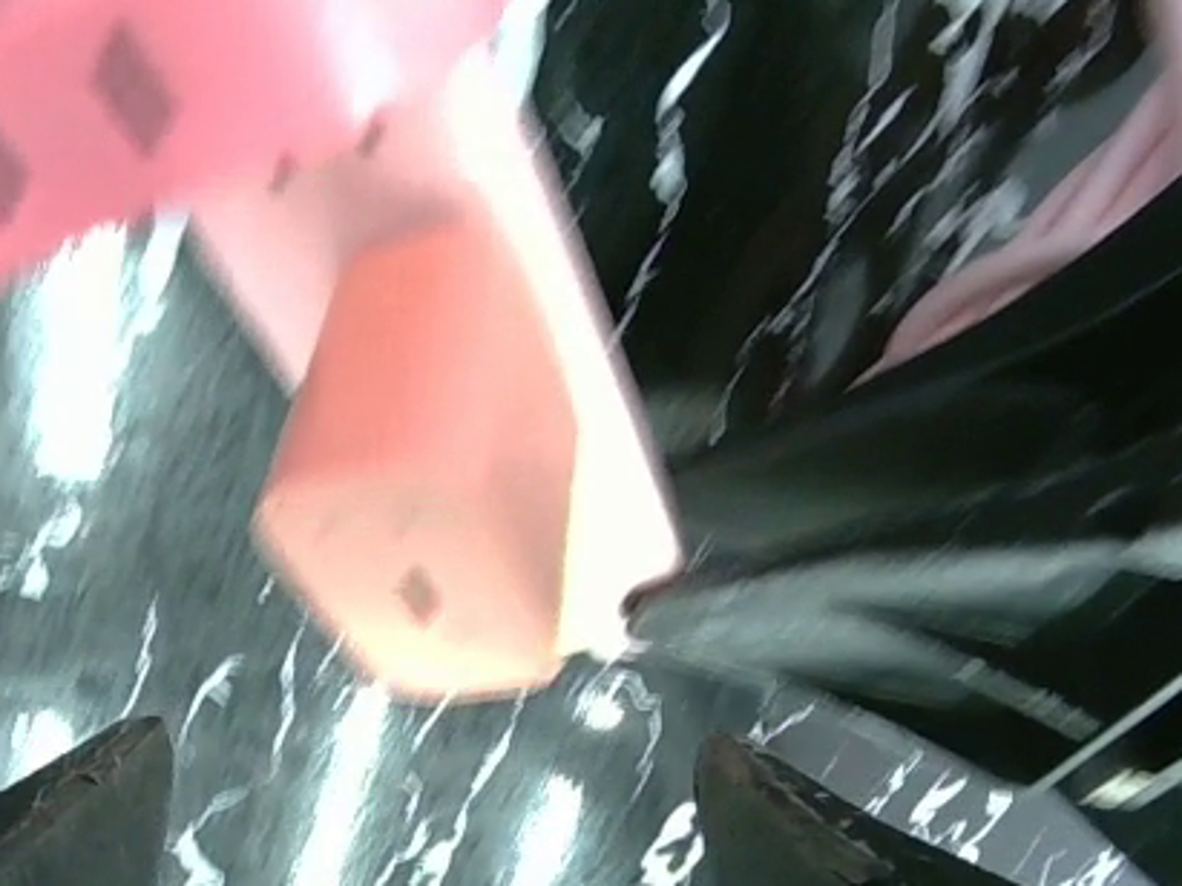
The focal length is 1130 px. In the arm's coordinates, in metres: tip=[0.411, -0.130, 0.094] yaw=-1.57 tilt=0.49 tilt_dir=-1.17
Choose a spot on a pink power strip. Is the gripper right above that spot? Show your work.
Pink power strip: pixel (33, 76)
Spot straight below the gripper: (247, 460)
Error right in the picture ≈ -0.034 m
Error up in the picture ≈ 0.088 m
Picture right, in the arm's axes = (cos(yaw), sin(yaw)) = (cos(-1.57), sin(-1.57)) = (0.001, -1.000)
Picture up, in the arm's axes = (-sin(yaw), cos(yaw)) = (1.000, 0.001)
Move = error right × picture right + error up × picture up = -0.034 × (0.001, -1.000) + 0.088 × (1.000, 0.001) = (0.088, 0.034) m
Goal = tip + move = (0.411, -0.130) + (0.088, 0.034) = (0.499, -0.096) m
Distance to move = √(0.088² + 0.034²) = 0.094 m
Lined up (within 0.02 m)? 0.094 ≥ 0.02, so no
